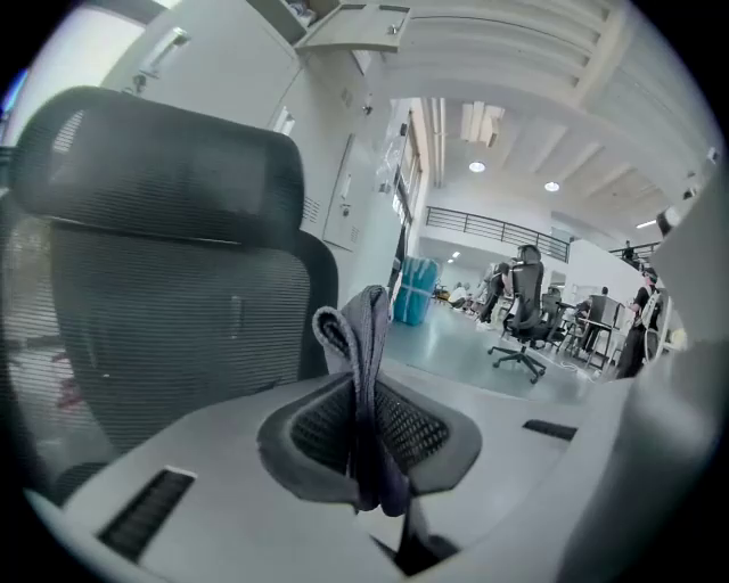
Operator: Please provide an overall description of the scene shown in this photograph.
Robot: The photograph is a wide, fisheye view of a bright, spacious indoor workspace with a high white ceiling and a railed upper level. A dark mesh-backed chair and pale cabinets occupy the left side, while further chairs, desks and people appear in the background on the right. In the foreground, dark gripper fingers hold a folded piece of fabric.
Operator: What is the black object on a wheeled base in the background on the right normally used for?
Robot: Sitting at a desk.
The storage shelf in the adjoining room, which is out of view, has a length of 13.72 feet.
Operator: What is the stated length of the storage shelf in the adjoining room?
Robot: The stated length of the storage shelf is 13.72 feet.
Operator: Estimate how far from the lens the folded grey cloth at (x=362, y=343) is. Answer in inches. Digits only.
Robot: 4.1
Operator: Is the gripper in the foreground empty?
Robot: No, it is holding fabric.
